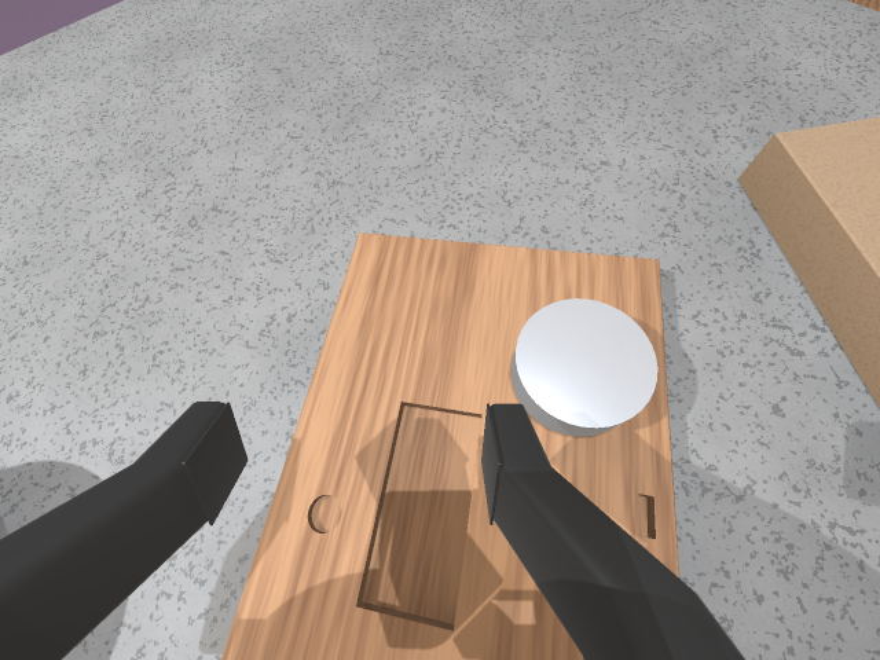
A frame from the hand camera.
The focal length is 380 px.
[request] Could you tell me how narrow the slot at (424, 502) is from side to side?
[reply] Around 31mm.
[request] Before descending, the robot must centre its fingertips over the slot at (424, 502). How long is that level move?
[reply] Around 21mm.
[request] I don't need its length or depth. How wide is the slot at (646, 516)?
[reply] Around 5mm.
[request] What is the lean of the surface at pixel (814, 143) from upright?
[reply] Around 90°.
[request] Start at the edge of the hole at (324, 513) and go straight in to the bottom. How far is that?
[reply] Around 4mm.
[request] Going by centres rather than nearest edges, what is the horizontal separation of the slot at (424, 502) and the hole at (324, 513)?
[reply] Around 35mm.
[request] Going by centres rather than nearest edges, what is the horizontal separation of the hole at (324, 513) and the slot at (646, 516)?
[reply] Around 107mm.
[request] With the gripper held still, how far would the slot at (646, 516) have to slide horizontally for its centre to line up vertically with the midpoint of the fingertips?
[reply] Around 87mm.
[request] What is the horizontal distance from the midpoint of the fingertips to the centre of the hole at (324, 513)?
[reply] Around 31mm.
